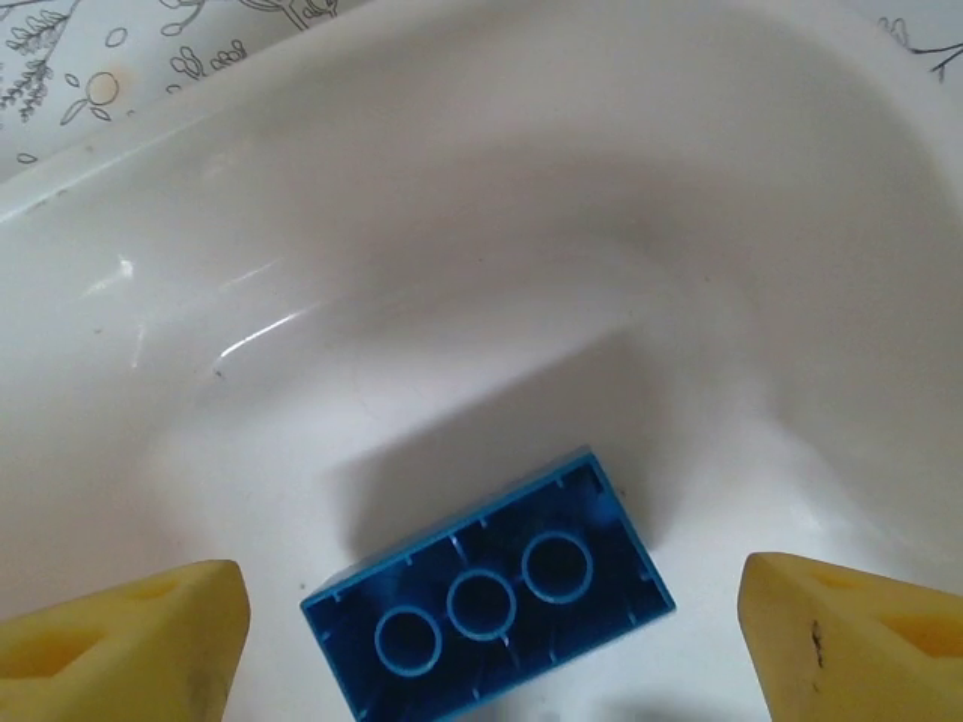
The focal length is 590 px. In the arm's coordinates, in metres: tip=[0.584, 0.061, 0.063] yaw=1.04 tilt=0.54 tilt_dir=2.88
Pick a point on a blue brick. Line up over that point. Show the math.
Blue brick: at (489, 596)
Going straight down, the gripper lands at: (507, 556)
Offset right in the image: about -0.004 m
Offset up in the image: about -0.008 m
Image right, in the arm's axes = (cos(yaw), sin(yaw)) = (cos(1.04), sin(1.04)) = (0.506, 0.862)
Image up, in the arm's axes = (-sin(yaw), cos(yaw)) = (-0.862, 0.506)
Move = offset right * image right + offset up * image up = -0.004 * (0.506, 0.862) + (-0.008) * (-0.862, 0.506) = (0.005, -0.007) m
Goal = tip + move = (0.584, 0.061) + (0.005, -0.007) = (0.589, 0.054) m
Distance to move = sqrt(0.005^2 + (-0.007)^2) = 0.009 m
Lined up to begin with (within 0.02 m)? 0.009 < 0.02, so yes
